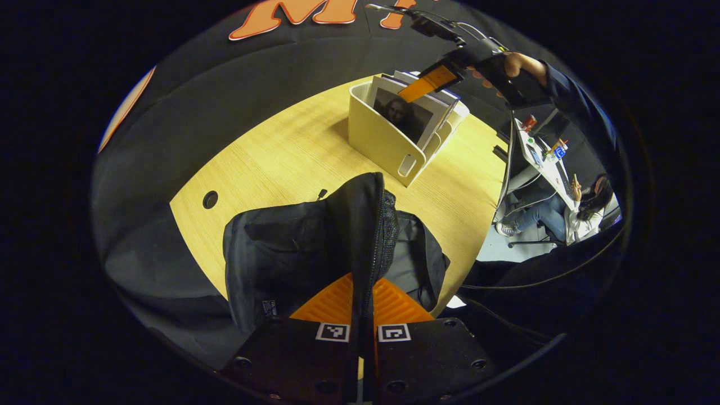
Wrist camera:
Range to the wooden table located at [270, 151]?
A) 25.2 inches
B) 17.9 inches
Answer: B
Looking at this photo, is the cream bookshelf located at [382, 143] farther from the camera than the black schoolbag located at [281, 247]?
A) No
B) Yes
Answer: B
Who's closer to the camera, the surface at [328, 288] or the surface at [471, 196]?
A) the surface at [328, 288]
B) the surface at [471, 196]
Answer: A
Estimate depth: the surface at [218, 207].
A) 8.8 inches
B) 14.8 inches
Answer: B
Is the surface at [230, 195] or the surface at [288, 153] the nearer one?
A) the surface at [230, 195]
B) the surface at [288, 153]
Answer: A
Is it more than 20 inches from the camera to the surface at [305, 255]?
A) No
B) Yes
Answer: A
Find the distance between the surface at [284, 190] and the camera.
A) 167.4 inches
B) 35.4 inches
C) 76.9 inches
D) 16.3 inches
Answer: D
